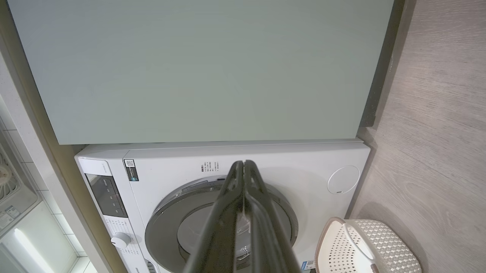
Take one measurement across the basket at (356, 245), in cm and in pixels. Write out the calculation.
Physical span ~ 26.3 cm
Endpoints: (317, 245), (405, 245)
Span in pixels = 405 - 317 = 88 px
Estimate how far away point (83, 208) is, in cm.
54.2
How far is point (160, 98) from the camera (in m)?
0.43
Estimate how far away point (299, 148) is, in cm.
54.6
